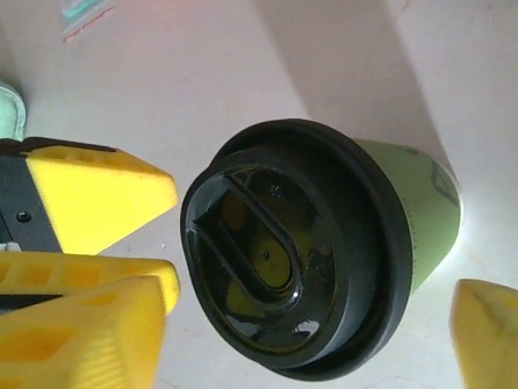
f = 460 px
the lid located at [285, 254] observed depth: 0.15 meters
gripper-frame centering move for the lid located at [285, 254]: left 0.01 meters / down 0.03 meters
